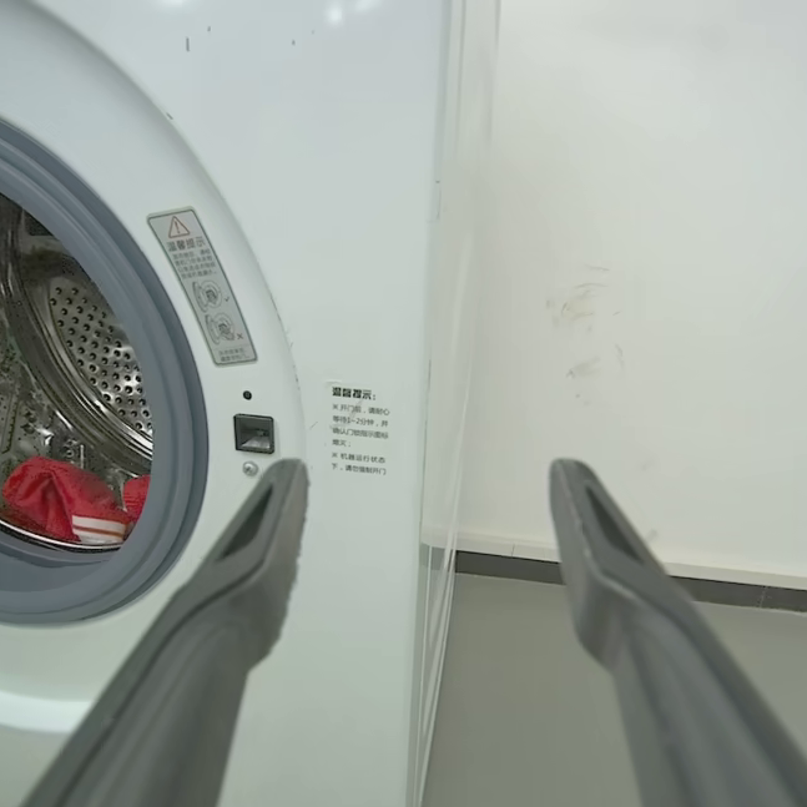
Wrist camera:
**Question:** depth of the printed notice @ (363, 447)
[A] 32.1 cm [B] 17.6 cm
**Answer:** A

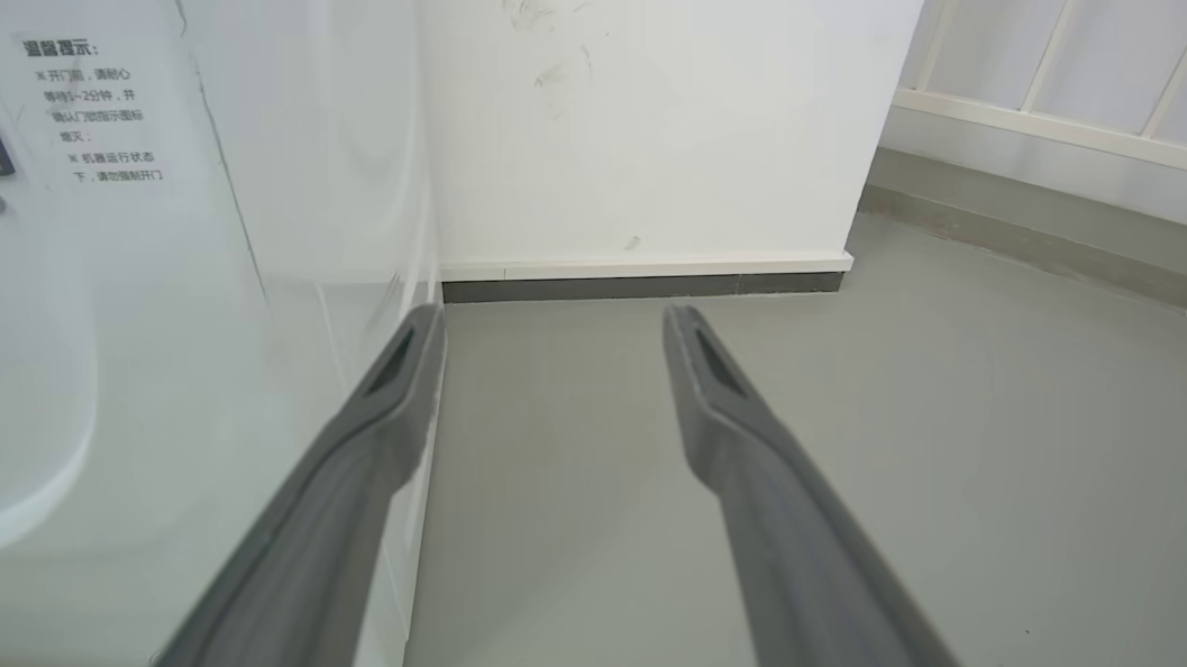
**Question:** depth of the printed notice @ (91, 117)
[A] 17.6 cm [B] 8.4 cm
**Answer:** A

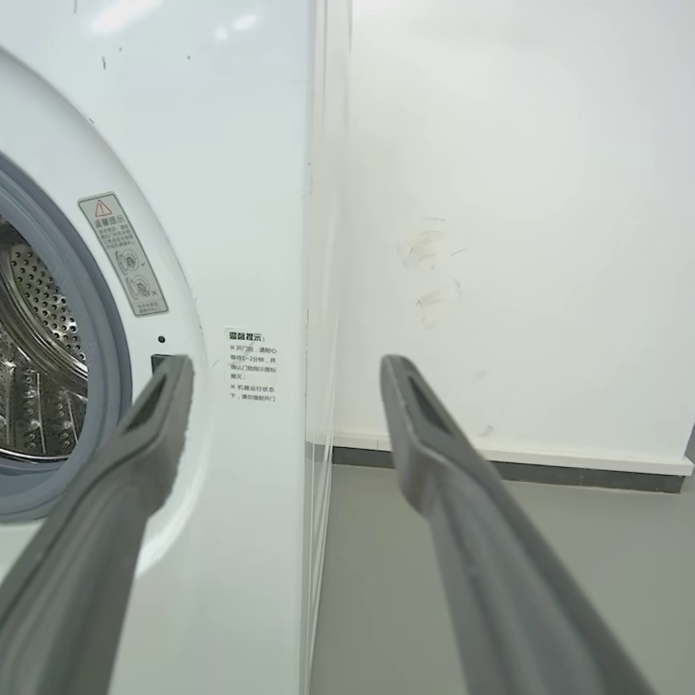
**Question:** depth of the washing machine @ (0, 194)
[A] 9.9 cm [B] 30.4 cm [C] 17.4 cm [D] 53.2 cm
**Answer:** B

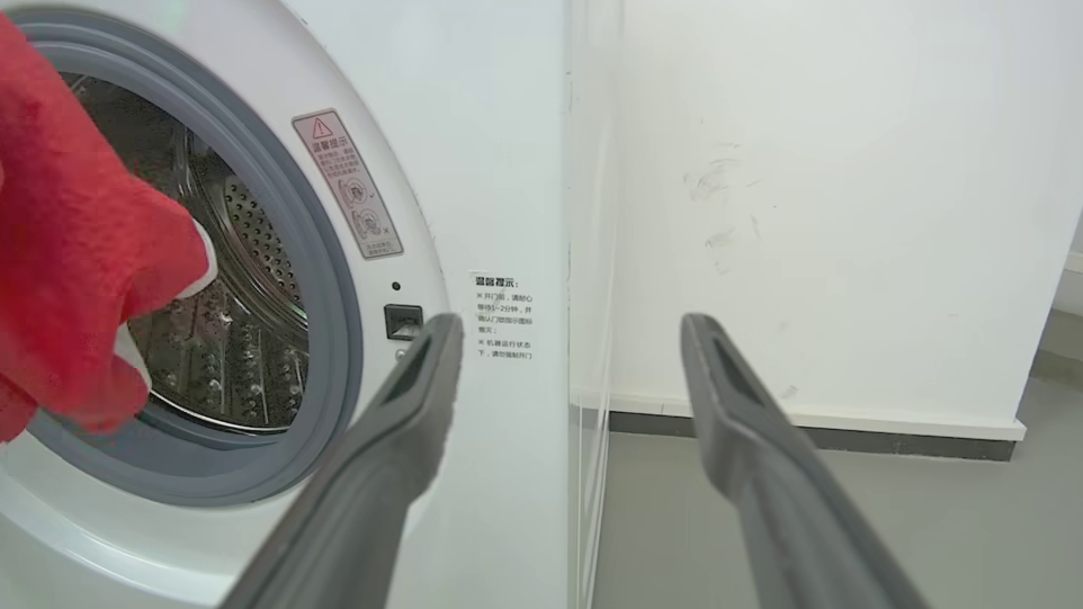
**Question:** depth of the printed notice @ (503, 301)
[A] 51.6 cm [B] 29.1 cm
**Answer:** B

